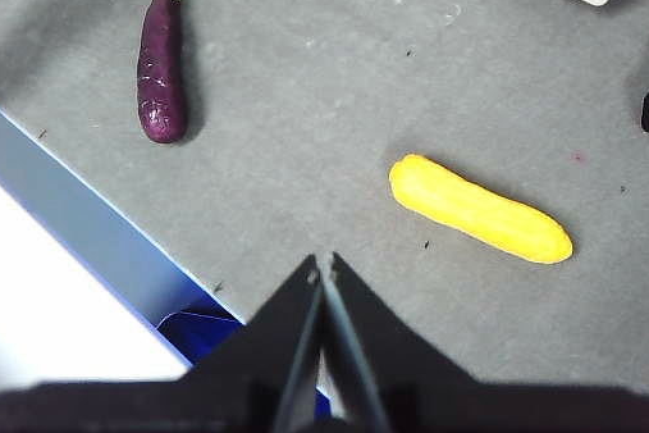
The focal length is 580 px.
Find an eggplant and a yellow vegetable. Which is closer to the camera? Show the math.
Eggplant: at (161, 95), depth ≈ 46.5 cm
Yellow vegetable: at (429, 190), depth ≈ 40.6 cm
Comparison: 40.6 < 46.5
Closer: yellow vegetable
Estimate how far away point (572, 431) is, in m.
0.053
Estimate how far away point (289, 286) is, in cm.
11.2
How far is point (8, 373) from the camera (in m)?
0.435
